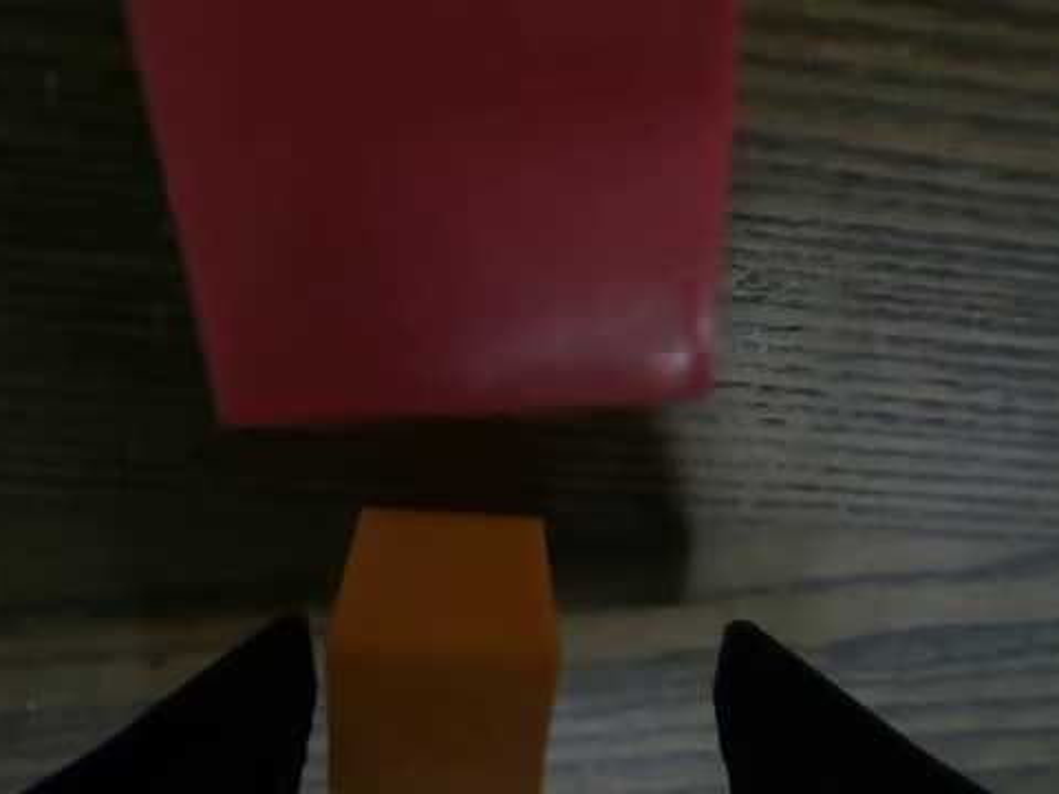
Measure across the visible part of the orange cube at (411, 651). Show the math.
Physical size: about 2.5 cm
Opposite edges: (327, 651), (559, 651)
Apparent size = 559 - 327 = 232 px
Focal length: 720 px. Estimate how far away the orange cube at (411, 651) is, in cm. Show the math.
Distance from the camera = focal length * physical size / apparent size = 720 * 2.5 / 232 = 7.8 cm
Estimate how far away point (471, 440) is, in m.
0.096
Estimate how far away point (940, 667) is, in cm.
11.6
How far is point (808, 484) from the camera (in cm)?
10.1
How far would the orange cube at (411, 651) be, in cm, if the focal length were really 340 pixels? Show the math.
Distance from the camera = focal length * physical size / apparent size = 340 * 2.5 / 232 = 3.7 cm
